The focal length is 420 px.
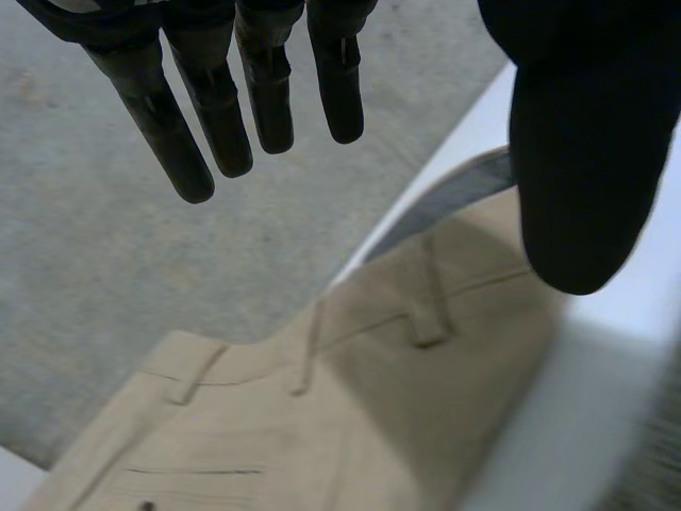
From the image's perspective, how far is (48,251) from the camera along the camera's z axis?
46.4 centimetres

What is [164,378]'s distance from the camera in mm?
299

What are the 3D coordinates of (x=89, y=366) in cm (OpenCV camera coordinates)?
(-29.2, 12.5, 48.1)

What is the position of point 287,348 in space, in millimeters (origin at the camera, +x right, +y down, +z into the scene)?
(-31, 52, 243)

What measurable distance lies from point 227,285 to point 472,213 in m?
0.39

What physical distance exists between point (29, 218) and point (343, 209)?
35.9cm

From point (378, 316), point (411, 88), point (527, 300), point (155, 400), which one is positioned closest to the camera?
point (527, 300)

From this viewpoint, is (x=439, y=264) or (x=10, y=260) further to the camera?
(x=10, y=260)

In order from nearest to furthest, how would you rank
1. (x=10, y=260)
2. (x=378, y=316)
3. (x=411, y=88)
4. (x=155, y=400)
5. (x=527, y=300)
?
(x=527, y=300), (x=378, y=316), (x=155, y=400), (x=10, y=260), (x=411, y=88)

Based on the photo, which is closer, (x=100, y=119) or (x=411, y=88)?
(x=100, y=119)

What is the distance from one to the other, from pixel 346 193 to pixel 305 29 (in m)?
0.21

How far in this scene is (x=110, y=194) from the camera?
1.563ft

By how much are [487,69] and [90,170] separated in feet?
1.75

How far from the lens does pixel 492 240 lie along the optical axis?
17.2 cm

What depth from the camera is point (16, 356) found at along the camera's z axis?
1.515 feet

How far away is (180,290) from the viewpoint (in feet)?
1.64

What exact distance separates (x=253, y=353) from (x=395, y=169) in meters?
0.36

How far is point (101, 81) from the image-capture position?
18.43 inches

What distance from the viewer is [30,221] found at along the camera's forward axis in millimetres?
458

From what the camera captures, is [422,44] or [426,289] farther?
[422,44]

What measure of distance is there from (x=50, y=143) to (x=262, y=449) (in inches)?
17.44

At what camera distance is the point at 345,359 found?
7.89 inches

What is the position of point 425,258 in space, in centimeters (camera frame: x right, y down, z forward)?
(3.8, 0.0, 18.9)
